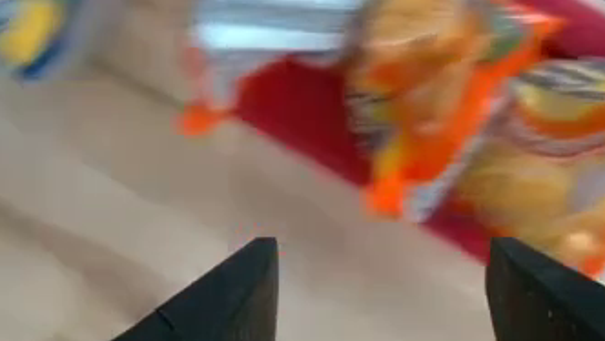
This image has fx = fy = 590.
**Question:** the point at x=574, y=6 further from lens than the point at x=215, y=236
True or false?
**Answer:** False.

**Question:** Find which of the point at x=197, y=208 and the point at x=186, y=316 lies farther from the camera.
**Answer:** The point at x=197, y=208.

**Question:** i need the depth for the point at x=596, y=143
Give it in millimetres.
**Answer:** Roughly 215 mm.

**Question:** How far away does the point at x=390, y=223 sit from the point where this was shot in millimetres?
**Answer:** Roughly 327 mm.

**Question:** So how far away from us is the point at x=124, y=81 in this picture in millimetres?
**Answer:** Roughly 337 mm.

